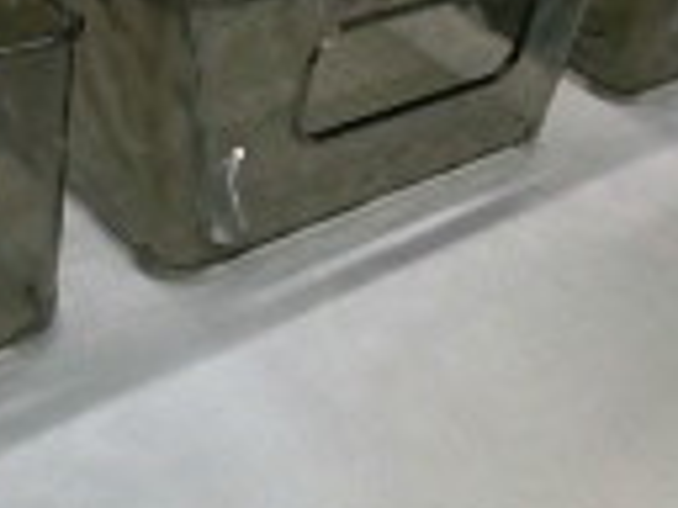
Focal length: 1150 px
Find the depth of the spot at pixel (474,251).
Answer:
It's 12.5in away.
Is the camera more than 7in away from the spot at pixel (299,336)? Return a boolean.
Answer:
true
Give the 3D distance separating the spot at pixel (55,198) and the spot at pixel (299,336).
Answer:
Roughly 2.8in in a straight line.
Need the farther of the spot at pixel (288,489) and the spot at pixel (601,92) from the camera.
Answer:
the spot at pixel (601,92)
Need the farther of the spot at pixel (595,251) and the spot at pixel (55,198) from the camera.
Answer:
Farther: the spot at pixel (595,251)
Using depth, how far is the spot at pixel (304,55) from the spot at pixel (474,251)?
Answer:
Roughly 3.3in in a straight line.
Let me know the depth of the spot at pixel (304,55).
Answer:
Roughly 10.4in.
